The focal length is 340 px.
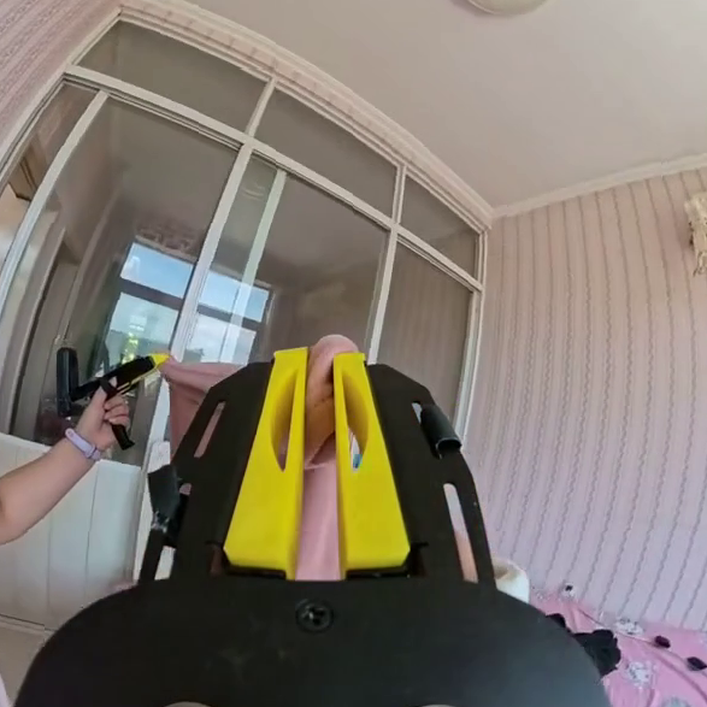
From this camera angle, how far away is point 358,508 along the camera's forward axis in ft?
0.221

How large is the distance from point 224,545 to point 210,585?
0.042ft

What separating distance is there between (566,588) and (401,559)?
2162 millimetres

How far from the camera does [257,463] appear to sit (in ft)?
0.244

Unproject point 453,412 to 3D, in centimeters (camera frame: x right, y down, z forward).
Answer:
(67.5, 39.2, 221.7)

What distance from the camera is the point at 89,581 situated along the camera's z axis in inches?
42.34

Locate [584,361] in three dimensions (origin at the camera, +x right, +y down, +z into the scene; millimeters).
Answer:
(1331, 51, 1711)

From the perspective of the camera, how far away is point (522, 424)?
1.909 m

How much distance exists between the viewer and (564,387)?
1768 mm

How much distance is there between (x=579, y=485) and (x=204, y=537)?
207.4cm

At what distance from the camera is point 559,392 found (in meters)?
1.785

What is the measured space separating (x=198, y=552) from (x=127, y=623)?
0.79 inches

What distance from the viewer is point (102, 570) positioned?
111.9 centimetres

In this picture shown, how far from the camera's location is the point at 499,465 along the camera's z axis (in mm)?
1944

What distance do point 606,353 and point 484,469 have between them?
0.999m

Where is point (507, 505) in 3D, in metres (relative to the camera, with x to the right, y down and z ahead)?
(0.943, 0.896, 1.821)

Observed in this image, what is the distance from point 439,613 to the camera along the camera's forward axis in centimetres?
4.5

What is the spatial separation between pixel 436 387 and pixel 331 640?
7.236 feet
